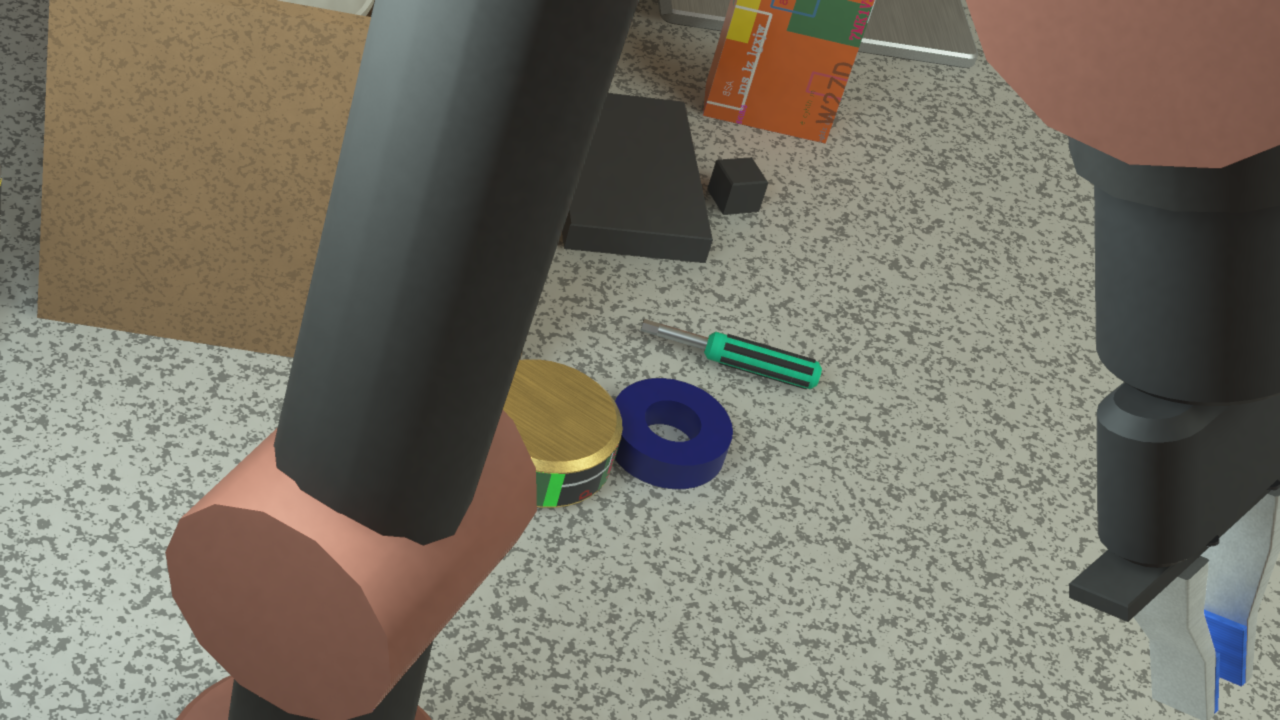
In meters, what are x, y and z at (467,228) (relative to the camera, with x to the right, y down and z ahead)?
(-0.054, -0.041, 0.651)

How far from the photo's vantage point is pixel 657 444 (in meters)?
1.133

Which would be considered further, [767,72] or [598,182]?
[767,72]

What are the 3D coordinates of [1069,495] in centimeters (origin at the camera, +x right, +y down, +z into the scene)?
(24.8, 7.8, 120.5)

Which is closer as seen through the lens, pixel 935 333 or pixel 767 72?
pixel 935 333

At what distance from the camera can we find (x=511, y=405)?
3.630 feet

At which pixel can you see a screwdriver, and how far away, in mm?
[746,355], 1210 mm

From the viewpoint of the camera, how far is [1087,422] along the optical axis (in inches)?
49.49

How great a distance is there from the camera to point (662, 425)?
1.173m

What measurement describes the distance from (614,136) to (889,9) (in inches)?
12.18

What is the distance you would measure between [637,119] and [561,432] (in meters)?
0.318

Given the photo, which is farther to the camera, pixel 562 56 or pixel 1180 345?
pixel 562 56

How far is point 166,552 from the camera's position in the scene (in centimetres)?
77.8

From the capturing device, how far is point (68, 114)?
103.6 cm

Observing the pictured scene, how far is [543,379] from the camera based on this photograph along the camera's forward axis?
112.7cm

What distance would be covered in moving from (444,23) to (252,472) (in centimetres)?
22.7

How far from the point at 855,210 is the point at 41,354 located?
533 mm

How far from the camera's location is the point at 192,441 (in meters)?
1.085
